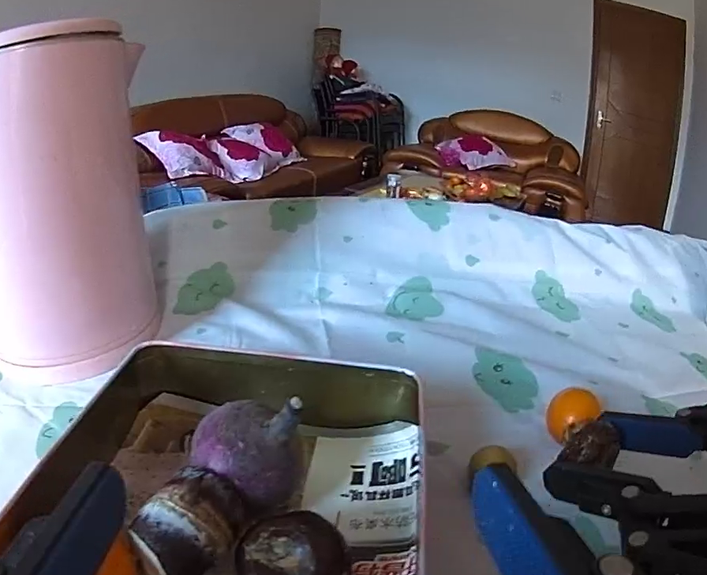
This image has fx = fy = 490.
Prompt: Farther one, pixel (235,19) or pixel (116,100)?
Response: pixel (235,19)

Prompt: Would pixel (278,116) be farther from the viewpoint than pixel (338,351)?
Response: Yes

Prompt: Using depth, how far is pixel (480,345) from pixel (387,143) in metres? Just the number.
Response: 4.02

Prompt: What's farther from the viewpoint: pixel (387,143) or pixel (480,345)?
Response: pixel (387,143)

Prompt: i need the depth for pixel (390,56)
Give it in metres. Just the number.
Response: 4.21

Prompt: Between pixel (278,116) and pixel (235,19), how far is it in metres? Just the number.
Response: 0.88

